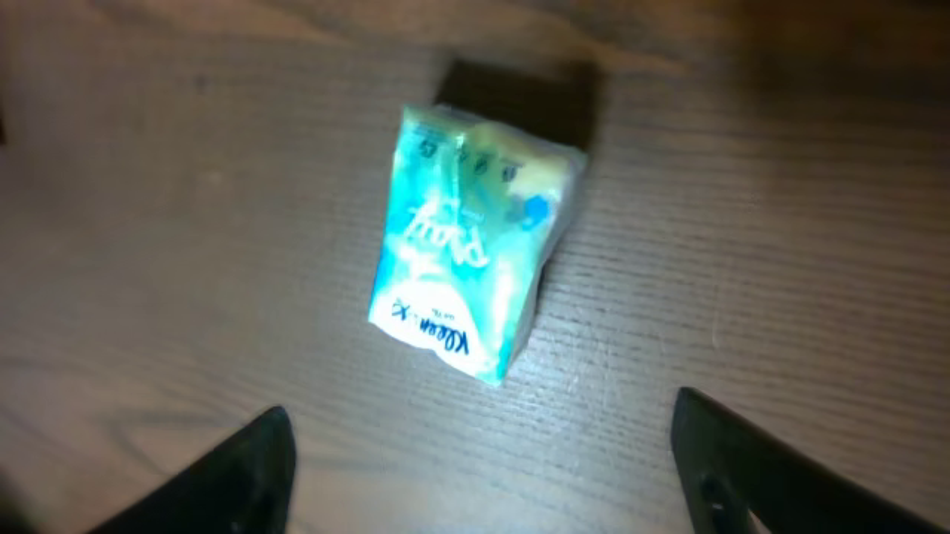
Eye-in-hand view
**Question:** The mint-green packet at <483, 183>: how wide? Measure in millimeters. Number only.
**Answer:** 47

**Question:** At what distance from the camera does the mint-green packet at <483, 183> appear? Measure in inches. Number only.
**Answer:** 4.9

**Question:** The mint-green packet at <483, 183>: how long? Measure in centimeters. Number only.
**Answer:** 7.0

